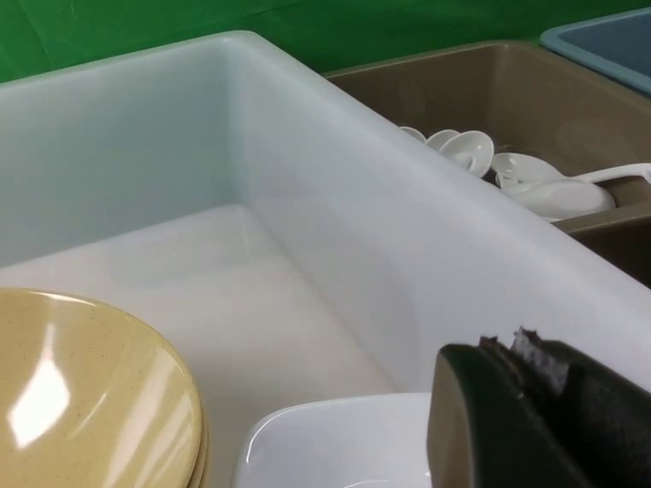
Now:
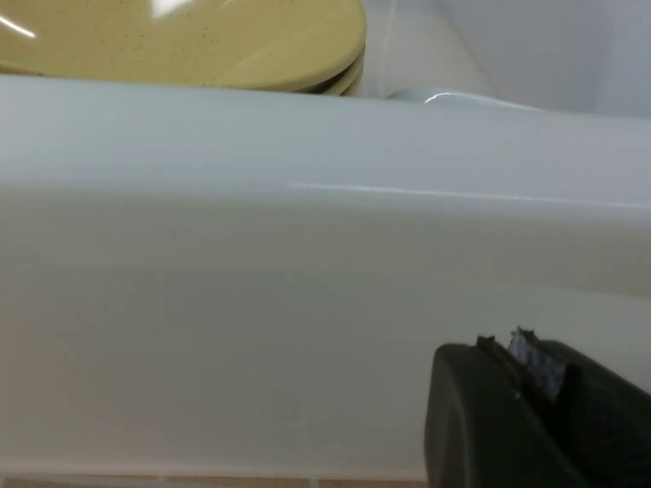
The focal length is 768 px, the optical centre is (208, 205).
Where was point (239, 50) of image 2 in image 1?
[107, 434]
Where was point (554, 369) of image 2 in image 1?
on the gripper
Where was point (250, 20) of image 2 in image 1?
[108, 402]
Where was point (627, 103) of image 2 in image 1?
[443, 349]
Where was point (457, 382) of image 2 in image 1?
on the gripper
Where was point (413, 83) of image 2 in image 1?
[280, 344]
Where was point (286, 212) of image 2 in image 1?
out of view
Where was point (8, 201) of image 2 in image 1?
out of view
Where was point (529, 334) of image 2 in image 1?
on the gripper
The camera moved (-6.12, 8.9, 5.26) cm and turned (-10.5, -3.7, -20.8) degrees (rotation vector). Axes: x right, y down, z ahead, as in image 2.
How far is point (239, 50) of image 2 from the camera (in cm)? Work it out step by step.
Match in image 1: (107, 434)
Lens distortion: small
Corrected for the turn = (107, 434) rotated by (10.5, 3.7, 20.8) degrees = (112, 249)
Parallax in y = 249 - 50 = 199 px
Pixels from centre = 249 - 205 = 44 px
Depth = (focal length · move down - pixels from centre · move ahead) / parallax = (768 · 8.9 - 44 · 5.26) / 199 = (6835.2 - 231.44) / 199 = 6603.76 / 199 = 33.2 cm
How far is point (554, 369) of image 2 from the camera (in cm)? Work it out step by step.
Match in image 1: it moves with the camera, so can't triangulate
Estimated depth ≈ 10.5 cm
